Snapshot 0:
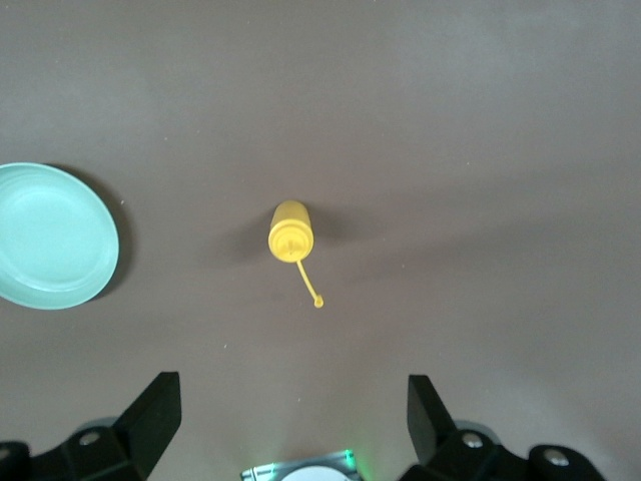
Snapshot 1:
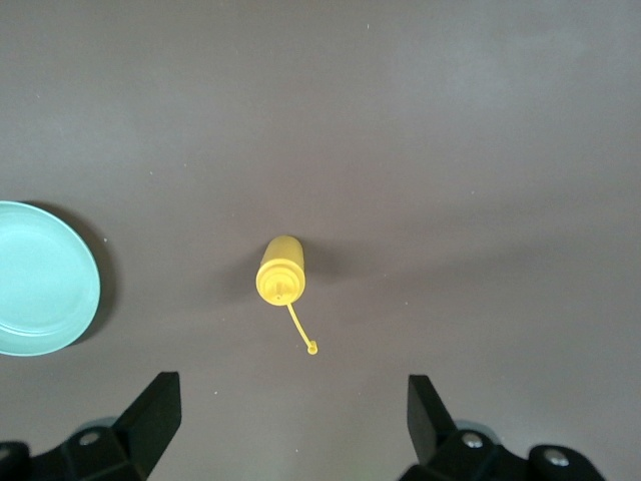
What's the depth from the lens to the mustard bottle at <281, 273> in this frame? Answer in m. 0.363 m.
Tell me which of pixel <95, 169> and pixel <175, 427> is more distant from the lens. Pixel <95, 169>.
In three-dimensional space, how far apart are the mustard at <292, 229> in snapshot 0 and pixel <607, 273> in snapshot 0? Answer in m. 0.529 m.
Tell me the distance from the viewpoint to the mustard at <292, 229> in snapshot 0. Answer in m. 0.400 m.
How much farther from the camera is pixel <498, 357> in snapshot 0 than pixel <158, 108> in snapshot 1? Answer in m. 0.173 m.
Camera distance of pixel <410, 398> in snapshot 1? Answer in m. 0.141 m.
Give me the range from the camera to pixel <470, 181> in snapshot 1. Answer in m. 0.505 m.
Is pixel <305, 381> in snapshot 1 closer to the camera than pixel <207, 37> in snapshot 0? No.
